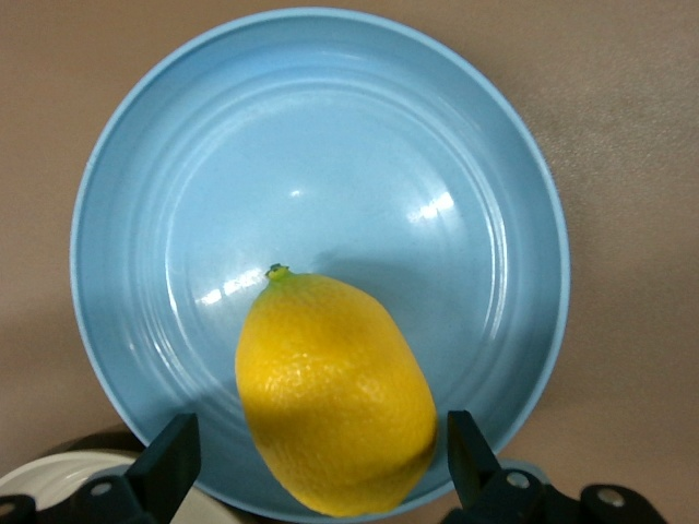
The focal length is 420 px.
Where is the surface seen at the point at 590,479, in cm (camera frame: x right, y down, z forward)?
(9.8, 8.9, 17.3)

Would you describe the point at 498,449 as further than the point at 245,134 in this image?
No

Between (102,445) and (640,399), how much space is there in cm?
25.2

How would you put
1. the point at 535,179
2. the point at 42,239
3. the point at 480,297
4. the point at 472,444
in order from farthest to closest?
the point at 42,239 > the point at 480,297 > the point at 535,179 > the point at 472,444

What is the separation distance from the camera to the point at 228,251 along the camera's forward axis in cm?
18.7

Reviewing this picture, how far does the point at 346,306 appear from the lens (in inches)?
5.42

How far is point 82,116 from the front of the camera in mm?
203

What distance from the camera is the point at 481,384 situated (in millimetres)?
163

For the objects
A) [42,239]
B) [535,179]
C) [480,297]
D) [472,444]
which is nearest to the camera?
[472,444]

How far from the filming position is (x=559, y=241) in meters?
0.14

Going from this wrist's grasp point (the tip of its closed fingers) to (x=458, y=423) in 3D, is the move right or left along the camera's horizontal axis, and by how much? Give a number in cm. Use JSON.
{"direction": "right", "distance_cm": 4.5}

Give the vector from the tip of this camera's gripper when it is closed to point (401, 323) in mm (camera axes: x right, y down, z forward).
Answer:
(31, -35, 10)

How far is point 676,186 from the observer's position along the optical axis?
15.7cm

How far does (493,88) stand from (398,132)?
3.9 cm

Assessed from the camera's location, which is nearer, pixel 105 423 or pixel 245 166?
pixel 245 166

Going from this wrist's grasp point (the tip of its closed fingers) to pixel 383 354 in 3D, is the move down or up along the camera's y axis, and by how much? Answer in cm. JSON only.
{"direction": "up", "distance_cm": 3.2}

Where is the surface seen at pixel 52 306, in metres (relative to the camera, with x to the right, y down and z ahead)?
(-0.154, 0.022, 0.215)

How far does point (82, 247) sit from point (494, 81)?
7.20 inches

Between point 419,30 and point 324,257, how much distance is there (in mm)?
101

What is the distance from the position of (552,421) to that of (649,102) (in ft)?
0.43

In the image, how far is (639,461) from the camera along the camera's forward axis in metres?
0.17

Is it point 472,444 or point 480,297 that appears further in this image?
point 480,297

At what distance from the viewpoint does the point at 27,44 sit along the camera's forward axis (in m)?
0.21

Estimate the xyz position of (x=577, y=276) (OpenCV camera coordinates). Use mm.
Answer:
(90, 5, 167)

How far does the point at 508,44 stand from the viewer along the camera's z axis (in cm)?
16.5

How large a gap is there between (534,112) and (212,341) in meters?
0.17

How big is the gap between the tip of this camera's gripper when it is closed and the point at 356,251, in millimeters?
67
